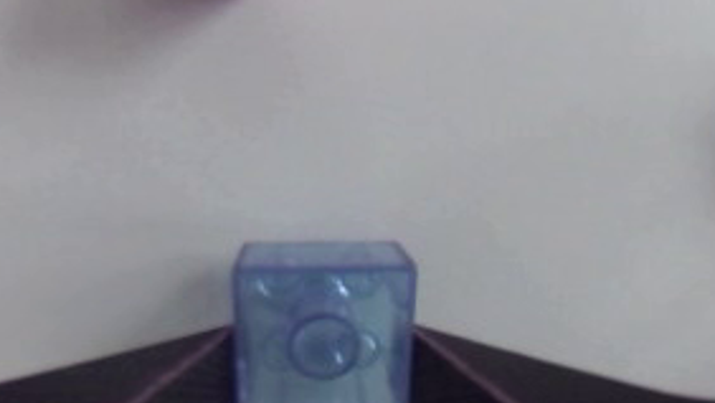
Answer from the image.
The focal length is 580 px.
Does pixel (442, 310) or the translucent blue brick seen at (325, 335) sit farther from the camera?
pixel (442, 310)

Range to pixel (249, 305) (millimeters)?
about 96 mm

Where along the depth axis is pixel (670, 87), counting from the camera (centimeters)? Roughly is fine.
about 12 cm

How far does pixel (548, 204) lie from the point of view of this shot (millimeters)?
about 123 mm

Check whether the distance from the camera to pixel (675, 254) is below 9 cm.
nope

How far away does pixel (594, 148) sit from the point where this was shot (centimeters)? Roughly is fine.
about 12 cm

